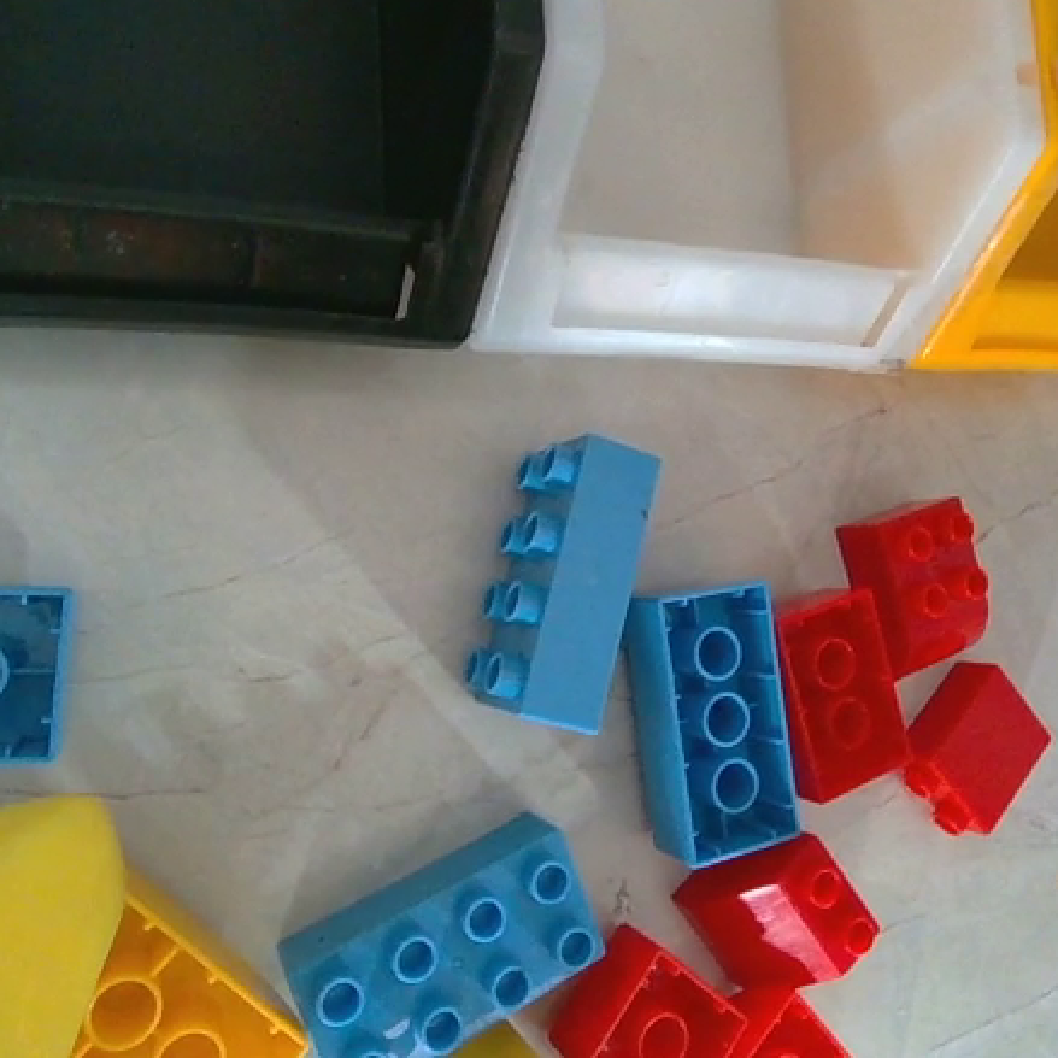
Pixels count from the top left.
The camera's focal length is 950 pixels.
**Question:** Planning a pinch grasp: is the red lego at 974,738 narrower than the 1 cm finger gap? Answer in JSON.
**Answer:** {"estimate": false}

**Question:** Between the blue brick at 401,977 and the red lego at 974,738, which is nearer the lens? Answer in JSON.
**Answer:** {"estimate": "blue brick"}

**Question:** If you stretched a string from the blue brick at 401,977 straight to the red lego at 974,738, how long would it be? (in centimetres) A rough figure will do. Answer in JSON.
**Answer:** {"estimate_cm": 17}

